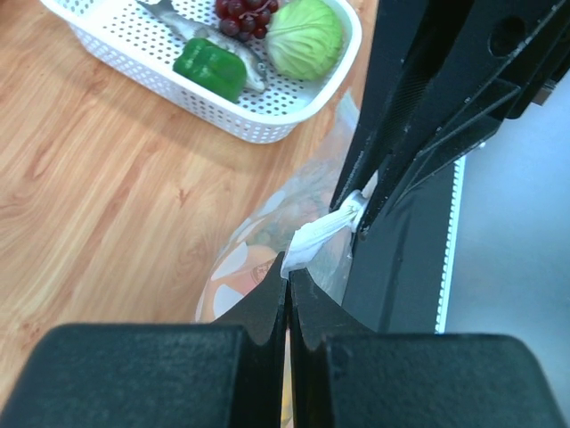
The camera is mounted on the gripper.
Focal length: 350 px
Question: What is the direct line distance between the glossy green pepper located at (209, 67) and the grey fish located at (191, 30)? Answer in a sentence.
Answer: The segment joining the glossy green pepper located at (209, 67) and the grey fish located at (191, 30) has a length of 5.1 inches.

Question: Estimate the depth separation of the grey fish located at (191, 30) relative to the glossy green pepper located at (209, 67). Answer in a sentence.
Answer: Measured from the camera, the grey fish located at (191, 30) sits behind the glossy green pepper located at (209, 67) by 3.4 inches.

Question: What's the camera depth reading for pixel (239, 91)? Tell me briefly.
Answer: Pixel (239, 91) sits 16.3 inches from the camera.

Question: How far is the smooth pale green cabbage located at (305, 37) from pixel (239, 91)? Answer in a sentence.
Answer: As the crow flies, the smooth pale green cabbage located at (305, 37) to pixel (239, 91) is 4.0 inches.

